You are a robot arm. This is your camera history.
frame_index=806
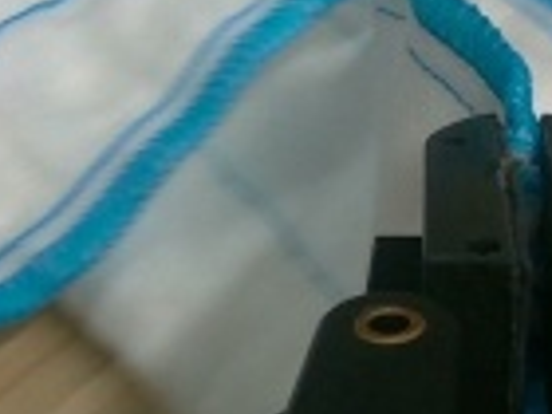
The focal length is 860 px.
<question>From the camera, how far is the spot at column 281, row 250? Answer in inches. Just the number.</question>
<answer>6.3</answer>
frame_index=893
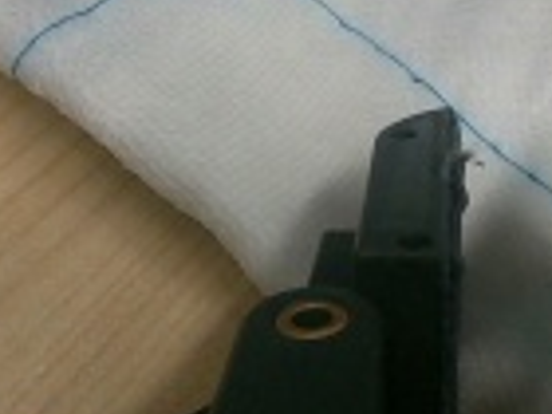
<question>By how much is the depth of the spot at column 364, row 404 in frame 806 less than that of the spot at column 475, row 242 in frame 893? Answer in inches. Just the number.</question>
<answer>1.2</answer>
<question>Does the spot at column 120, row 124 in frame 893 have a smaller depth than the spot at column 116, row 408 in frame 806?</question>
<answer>yes</answer>
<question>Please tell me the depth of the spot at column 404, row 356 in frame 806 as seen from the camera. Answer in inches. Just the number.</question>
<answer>2.7</answer>
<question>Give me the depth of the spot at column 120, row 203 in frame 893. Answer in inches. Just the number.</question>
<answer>4.5</answer>
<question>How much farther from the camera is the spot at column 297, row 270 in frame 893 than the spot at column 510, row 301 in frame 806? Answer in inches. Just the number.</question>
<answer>0.8</answer>
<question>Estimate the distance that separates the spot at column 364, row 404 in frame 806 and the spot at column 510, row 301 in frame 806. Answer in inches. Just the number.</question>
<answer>0.8</answer>
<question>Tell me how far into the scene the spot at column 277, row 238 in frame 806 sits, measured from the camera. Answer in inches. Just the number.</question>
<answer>6.3</answer>
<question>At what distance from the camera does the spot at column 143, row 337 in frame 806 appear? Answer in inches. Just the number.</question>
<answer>6.1</answer>
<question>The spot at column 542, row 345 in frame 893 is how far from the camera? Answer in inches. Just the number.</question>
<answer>3.5</answer>
